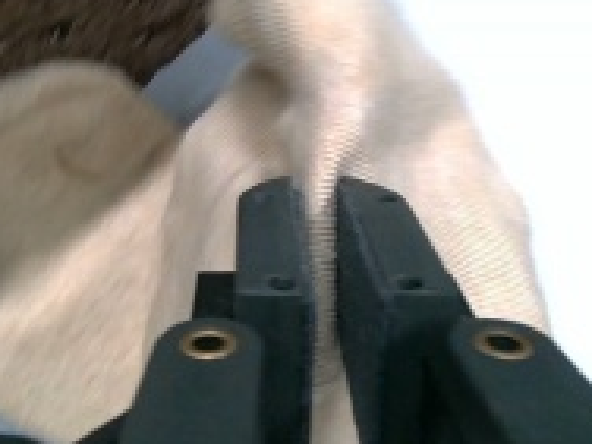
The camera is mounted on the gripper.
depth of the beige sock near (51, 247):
6 inches
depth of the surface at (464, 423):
3 inches
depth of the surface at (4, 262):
5 inches
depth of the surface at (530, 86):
8 inches
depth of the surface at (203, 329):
3 inches
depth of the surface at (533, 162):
7 inches
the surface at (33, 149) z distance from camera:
6 inches
